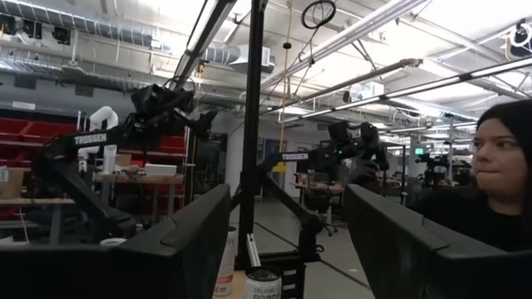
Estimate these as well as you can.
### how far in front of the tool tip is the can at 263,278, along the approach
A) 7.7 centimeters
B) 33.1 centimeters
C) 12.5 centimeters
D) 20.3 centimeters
D

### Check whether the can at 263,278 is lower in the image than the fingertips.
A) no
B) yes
B

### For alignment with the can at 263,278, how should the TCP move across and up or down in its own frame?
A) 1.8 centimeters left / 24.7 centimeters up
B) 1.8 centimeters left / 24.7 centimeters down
B

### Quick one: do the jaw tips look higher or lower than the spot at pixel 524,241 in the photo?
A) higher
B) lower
A

